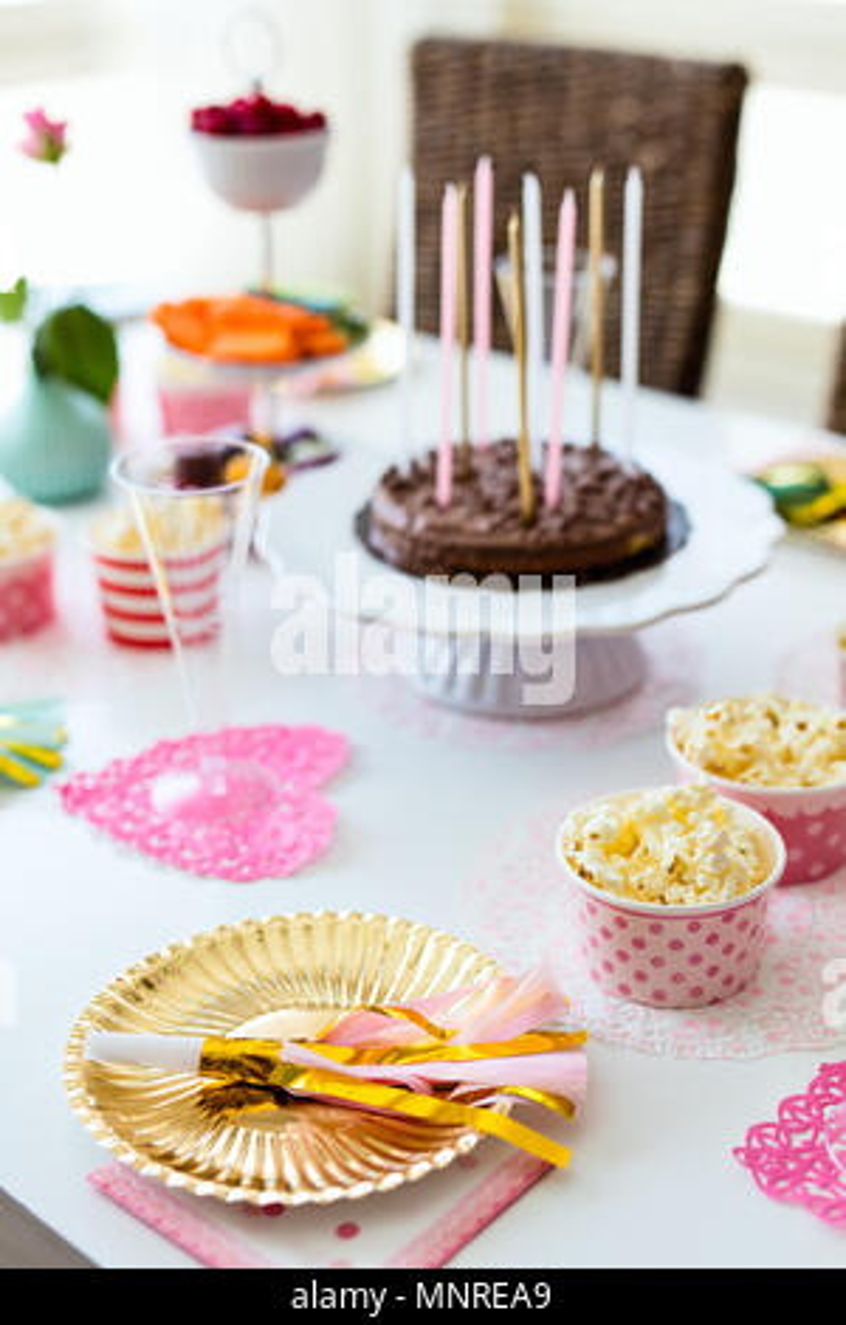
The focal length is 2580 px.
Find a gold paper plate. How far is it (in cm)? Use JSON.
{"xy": [235, 999], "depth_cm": 115.1}
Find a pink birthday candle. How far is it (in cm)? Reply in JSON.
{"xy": [559, 342], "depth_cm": 135.5}
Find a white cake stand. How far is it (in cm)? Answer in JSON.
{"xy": [528, 613], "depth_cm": 130.6}
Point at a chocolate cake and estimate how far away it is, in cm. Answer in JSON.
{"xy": [497, 525], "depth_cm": 135.7}
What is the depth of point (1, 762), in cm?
133.1
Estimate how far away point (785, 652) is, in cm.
144.2
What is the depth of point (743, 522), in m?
1.410
